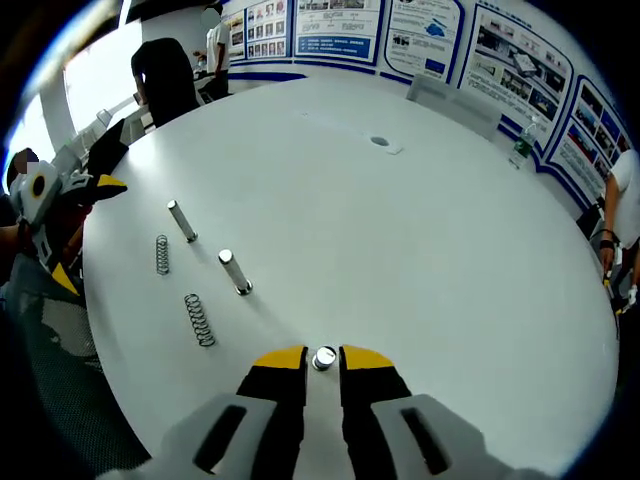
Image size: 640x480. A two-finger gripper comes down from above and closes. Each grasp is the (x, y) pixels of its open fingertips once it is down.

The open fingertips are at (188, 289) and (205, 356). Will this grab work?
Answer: Yes

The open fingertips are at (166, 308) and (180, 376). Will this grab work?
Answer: No

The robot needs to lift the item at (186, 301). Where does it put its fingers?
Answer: [[190, 288], [199, 358]]

